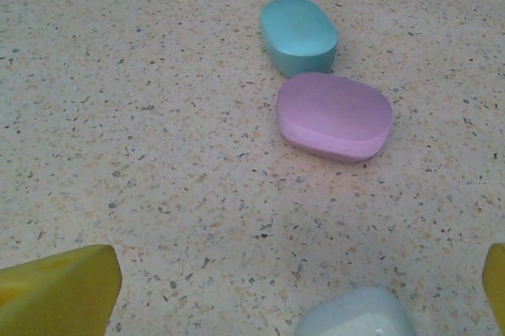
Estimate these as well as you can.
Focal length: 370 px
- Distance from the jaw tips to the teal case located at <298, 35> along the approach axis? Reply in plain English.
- For the fingertips to be even with the teal case located at <298, 35>, the arm must advance 15.0 cm.
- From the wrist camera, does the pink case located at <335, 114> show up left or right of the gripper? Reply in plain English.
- The pink case located at <335, 114> is positioned to the gripper's right.
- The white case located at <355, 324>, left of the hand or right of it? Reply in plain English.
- Compared with the jaws, the white case located at <355, 324> is off to the right.
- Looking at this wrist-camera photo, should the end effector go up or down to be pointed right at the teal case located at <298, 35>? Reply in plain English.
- Seen from the hand camera, aiming at the teal case located at <298, 35> calls for a shift up.
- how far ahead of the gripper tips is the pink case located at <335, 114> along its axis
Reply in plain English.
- In the pointing direction, the distance still to close between the jaws and the pink case located at <335, 114> is 9.6 cm.
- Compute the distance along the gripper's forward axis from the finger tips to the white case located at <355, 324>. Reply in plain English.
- Ignoring sideways offset, the white case located at <355, 324> is ahead of the fingertips along the gripper's axis by 2.7 cm.
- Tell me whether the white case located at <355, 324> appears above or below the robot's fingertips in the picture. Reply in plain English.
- The white case located at <355, 324> appears below the robot's fingertips in the picture.
